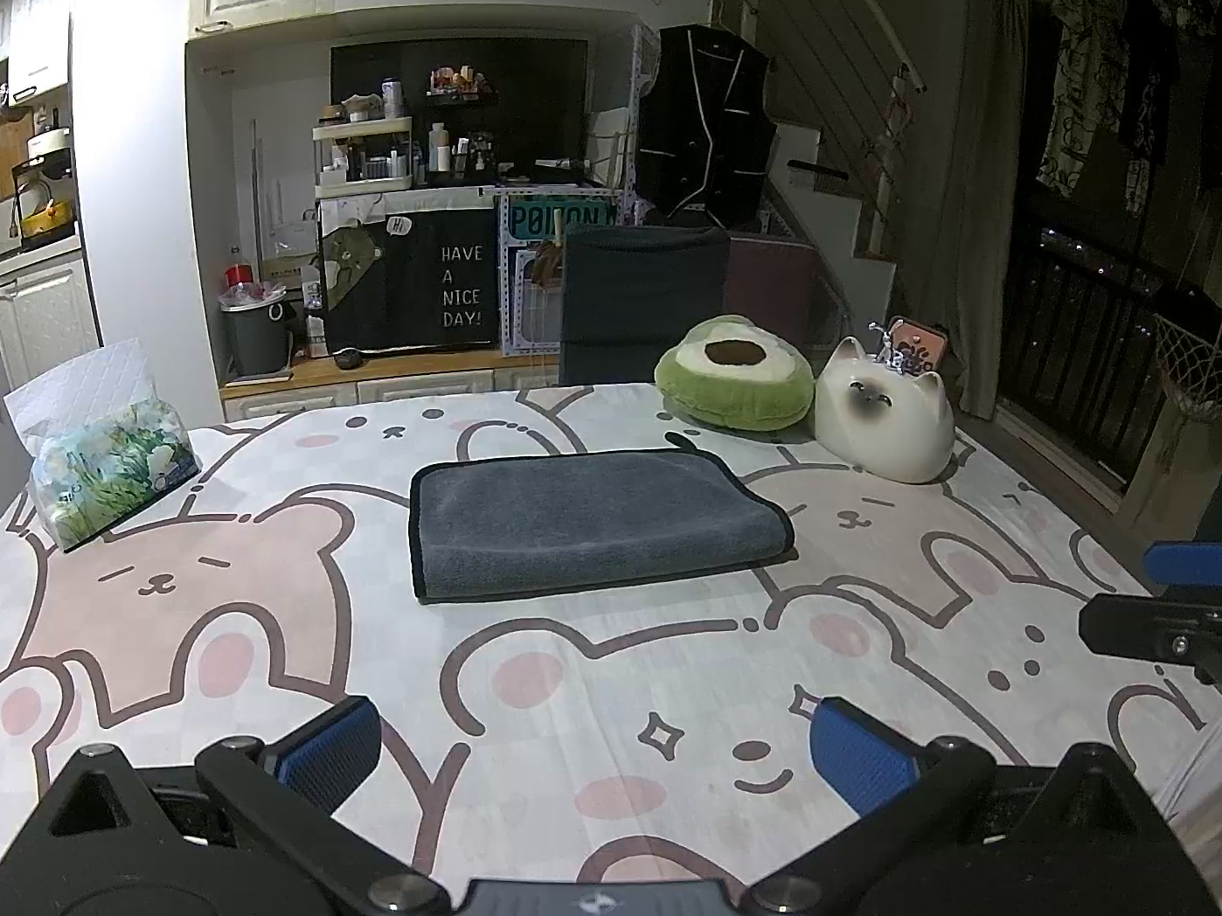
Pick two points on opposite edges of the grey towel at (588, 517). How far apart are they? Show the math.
Physical size ≈ 30.2 cm
Edge pixels: (409, 541), (760, 496)
Size in the image = sqrt((760 - 409)^2 + (541 - 496)^2) = 354 px
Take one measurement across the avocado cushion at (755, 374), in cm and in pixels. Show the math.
Physical size ≈ 17.6 cm
Edge pixels: (656, 365), (815, 380)
Size in the image = sqrt((815 - 656)^2 + (380 - 365)^2) = 160 px
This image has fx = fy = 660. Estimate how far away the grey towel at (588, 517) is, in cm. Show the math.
Distance = focal length * physical size / size in the image = 660 * 30.2 / 354 = 56.3 cm
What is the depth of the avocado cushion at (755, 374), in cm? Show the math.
Distance = focal length * physical size / size in the image = 660 * 17.6 / 160 = 72.6 cm
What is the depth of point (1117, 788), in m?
0.06
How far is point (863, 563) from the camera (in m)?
0.53
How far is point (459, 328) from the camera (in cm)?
219.8
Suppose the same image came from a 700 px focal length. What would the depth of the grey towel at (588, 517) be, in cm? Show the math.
Distance = focal length * physical size / size in the image = 700 * 30.2 / 354 = 59.7 cm
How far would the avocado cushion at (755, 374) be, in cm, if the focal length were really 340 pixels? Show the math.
Distance = focal length * physical size / size in the image = 340 * 17.6 / 160 = 37.4 cm
